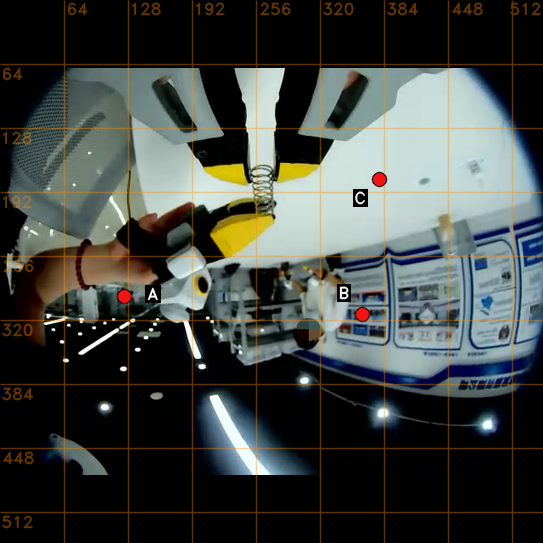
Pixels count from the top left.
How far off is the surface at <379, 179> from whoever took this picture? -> About 32.9 centimetres.
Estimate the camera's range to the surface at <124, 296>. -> About 456.1 centimetres.
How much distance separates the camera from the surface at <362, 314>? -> About 219.4 centimetres.
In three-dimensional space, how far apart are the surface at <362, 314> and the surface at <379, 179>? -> About 231.2 centimetres.
